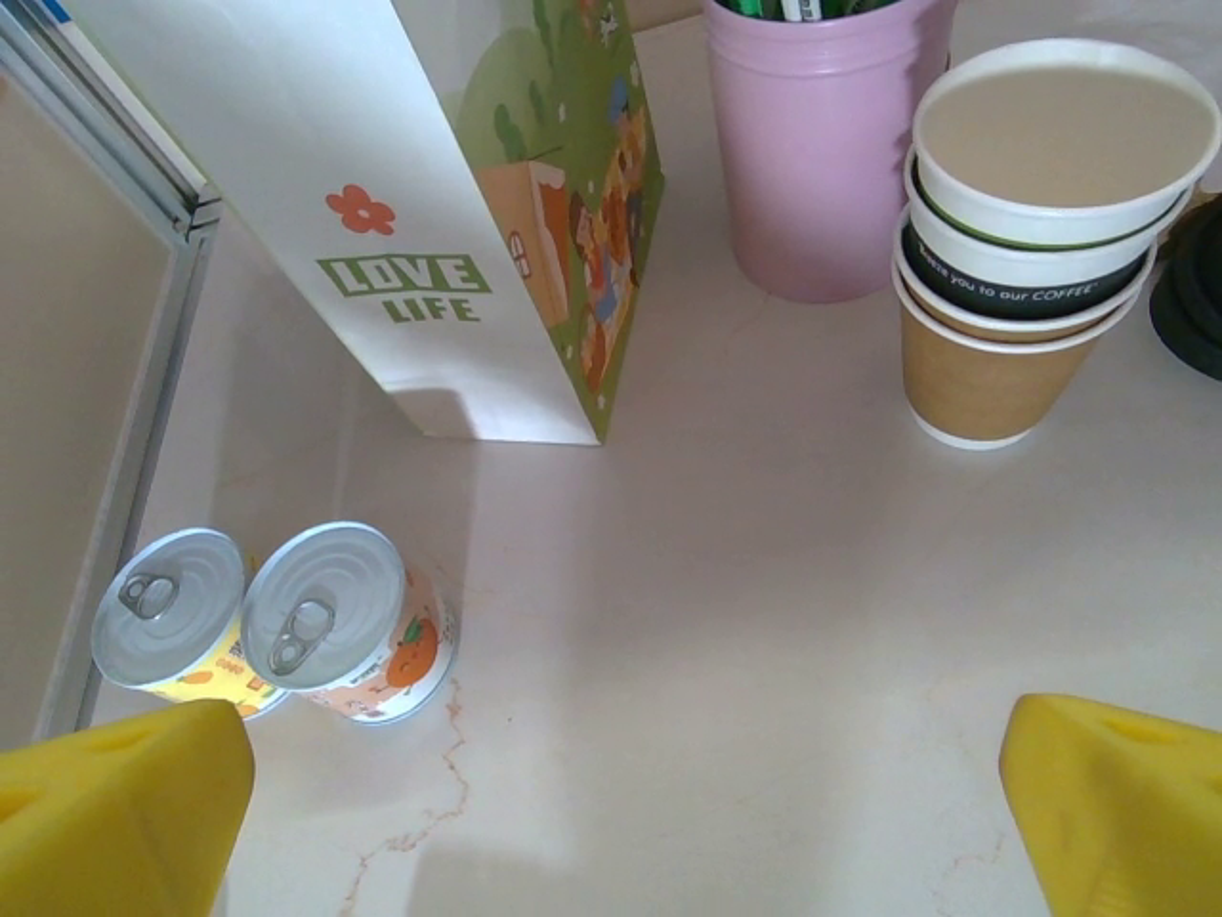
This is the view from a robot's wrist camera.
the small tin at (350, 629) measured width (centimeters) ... 9
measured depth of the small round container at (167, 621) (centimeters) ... 33
